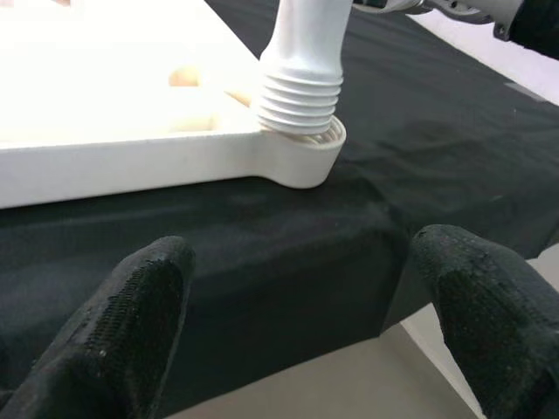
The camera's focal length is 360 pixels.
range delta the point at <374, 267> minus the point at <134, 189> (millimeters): 29
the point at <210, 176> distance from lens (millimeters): 204
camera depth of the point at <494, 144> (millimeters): 354
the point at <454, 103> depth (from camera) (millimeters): 419
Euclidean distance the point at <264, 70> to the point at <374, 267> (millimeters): 133
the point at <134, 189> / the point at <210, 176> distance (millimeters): 42
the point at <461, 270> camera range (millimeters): 77
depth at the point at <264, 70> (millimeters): 194
